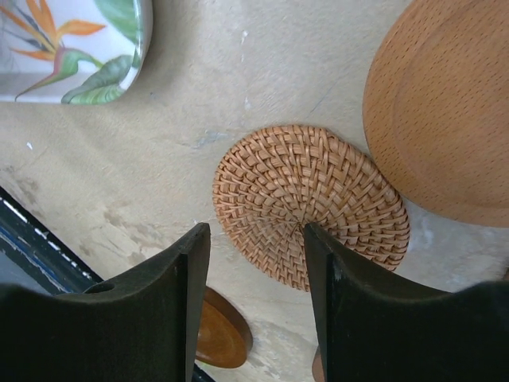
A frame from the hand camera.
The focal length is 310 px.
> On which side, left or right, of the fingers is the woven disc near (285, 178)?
Right
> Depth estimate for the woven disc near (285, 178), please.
Approx. 14 centimetres
